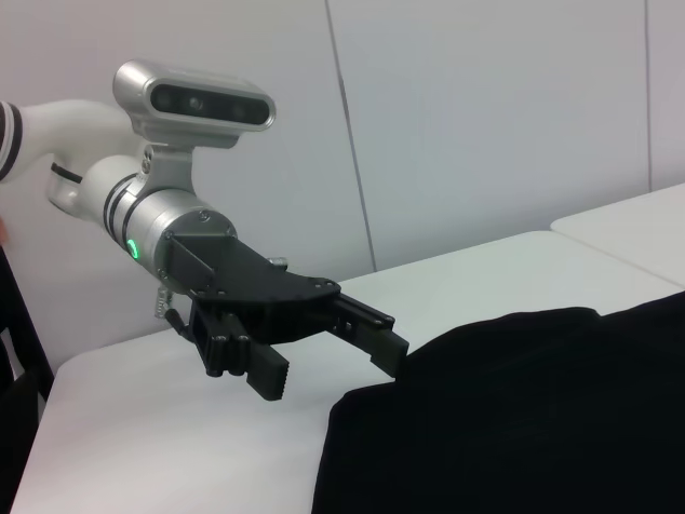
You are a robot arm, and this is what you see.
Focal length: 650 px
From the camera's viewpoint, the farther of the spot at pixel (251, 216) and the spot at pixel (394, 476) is the spot at pixel (251, 216).
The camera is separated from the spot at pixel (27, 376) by 30.3 inches.
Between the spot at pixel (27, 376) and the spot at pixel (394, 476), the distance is 20.5 inches.
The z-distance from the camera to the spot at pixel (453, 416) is 19.1 inches.
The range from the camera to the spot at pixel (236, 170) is 31.9 inches.
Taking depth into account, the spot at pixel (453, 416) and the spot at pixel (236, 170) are 17.7 inches apart.
